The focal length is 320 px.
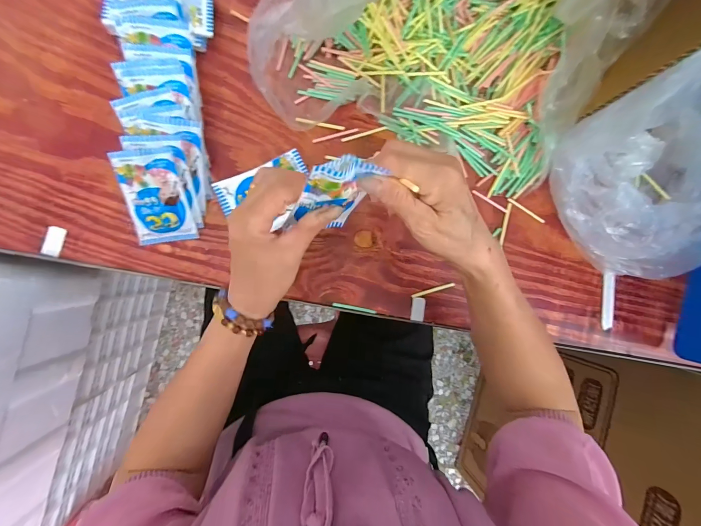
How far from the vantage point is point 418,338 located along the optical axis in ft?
1.710

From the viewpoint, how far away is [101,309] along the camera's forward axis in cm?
63.1

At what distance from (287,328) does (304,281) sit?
180 millimetres

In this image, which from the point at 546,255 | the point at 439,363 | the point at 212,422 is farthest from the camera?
the point at 439,363

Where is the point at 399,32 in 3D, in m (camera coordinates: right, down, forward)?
(0.063, -0.294, 0.402)

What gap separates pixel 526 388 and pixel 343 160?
0.276 metres

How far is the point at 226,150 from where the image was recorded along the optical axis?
382 millimetres

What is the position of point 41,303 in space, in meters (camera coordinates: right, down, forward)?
(-0.408, 0.054, 0.416)

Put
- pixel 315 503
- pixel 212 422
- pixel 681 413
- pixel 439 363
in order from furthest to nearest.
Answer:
1. pixel 439 363
2. pixel 681 413
3. pixel 212 422
4. pixel 315 503

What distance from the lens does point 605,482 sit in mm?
268

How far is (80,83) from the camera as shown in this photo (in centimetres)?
35.5

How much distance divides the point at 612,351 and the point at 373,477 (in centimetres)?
43.0

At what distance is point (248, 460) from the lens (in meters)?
0.289

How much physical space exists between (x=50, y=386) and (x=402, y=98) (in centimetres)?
65.0

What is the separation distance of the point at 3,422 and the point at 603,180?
82.7 cm

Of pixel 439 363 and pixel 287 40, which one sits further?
pixel 439 363

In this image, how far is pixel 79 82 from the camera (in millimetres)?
354

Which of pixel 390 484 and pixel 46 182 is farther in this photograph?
pixel 46 182

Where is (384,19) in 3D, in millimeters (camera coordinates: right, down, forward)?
(42, -304, 394)

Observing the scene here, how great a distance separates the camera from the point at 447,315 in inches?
16.74

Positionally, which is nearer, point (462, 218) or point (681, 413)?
point (462, 218)

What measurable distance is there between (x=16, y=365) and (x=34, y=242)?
17.0 centimetres

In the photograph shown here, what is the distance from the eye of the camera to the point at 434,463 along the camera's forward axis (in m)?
0.460
